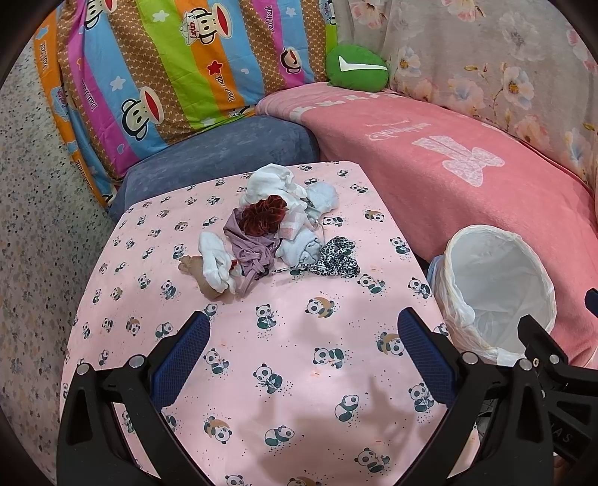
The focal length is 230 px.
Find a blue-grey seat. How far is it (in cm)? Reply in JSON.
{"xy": [217, 157], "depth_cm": 67.1}
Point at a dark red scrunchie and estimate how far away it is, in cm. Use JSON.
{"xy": [264, 219], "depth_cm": 33.3}
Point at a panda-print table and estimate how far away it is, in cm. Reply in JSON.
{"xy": [262, 374], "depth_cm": 23.1}
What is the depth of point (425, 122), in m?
0.63
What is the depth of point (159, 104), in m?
0.66
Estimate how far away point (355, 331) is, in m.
0.26
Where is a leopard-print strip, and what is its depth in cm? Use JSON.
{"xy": [336, 258], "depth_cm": 31.5}
